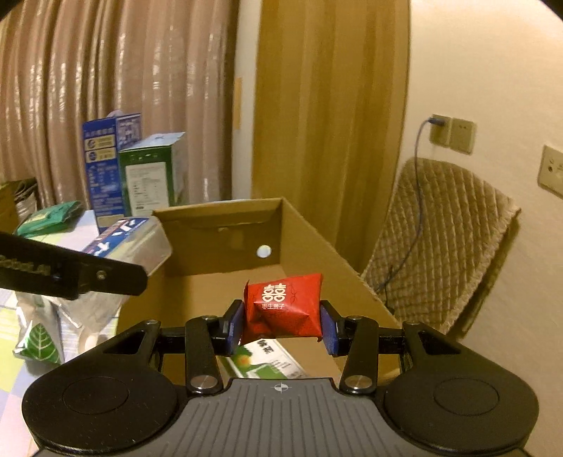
What's the depth to pixel (479, 271)?
Options: 0.969 m | 4.427 m | 0.454 m | 2.072 m
0.454 m
What's the depth to pixel (296, 160)?
Options: 1.336 m | 0.232 m | 0.745 m | 0.415 m
0.745 m
Who's farther from the camera here, pixel (192, 71) or pixel (289, 167)?
Options: pixel (289, 167) | pixel (192, 71)
pixel (192, 71)
What's the distance to pixel (115, 114) from the camera position?
Options: 0.899 m | 0.507 m | 0.286 m | 1.595 m
0.507 m
